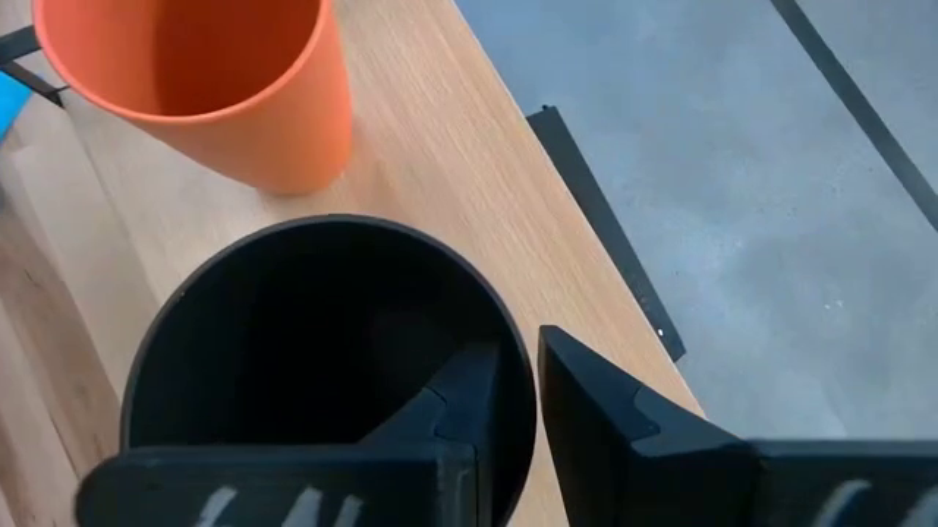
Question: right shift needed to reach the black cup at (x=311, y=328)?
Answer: No

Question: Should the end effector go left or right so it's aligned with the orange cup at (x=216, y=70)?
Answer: Should be left.

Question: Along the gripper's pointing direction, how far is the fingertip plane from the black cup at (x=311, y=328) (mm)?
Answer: Around 31 millimetres forward.

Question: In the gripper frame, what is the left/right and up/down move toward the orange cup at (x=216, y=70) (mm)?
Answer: It's 118 millimetres left and 62 millimetres up.

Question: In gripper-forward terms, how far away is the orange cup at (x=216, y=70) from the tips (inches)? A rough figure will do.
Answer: About 4 inches, forward only.

